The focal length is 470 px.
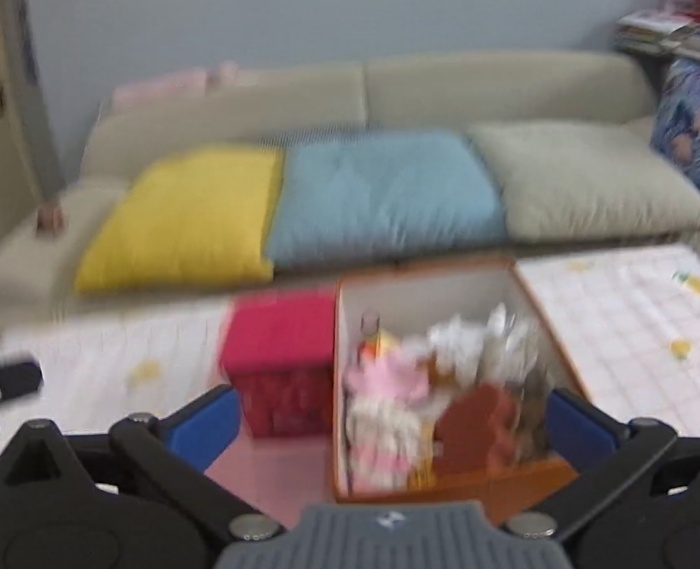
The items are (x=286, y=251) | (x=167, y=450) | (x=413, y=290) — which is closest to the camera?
(x=167, y=450)

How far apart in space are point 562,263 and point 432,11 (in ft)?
3.558

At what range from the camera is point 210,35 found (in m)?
1.401

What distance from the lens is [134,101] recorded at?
4.741 feet

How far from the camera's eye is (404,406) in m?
0.465

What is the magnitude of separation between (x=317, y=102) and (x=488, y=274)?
3.266 ft

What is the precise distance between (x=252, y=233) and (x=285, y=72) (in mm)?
862

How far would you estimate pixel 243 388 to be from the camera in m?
0.478

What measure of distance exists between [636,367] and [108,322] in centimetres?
84.0

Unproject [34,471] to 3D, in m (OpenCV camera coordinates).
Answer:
(-0.061, 0.035, 0.069)

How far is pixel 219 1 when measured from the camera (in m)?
1.339

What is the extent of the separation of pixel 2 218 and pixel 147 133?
5.947 ft

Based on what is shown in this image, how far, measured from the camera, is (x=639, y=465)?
0.221ft

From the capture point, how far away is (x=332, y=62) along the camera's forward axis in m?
1.459

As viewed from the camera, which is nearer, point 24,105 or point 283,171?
point 283,171

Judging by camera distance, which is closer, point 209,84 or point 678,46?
point 678,46

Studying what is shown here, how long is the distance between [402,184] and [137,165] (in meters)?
1.006

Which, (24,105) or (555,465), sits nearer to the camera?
(555,465)

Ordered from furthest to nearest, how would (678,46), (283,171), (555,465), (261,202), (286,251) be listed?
(678,46) > (283,171) > (261,202) > (286,251) > (555,465)

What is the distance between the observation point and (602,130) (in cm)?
95.1

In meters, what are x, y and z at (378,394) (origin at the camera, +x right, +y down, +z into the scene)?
(0.027, 0.107, 0.454)

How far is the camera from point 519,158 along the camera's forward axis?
2.748 ft

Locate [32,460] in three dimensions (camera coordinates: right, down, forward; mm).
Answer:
(-61, 33, 70)
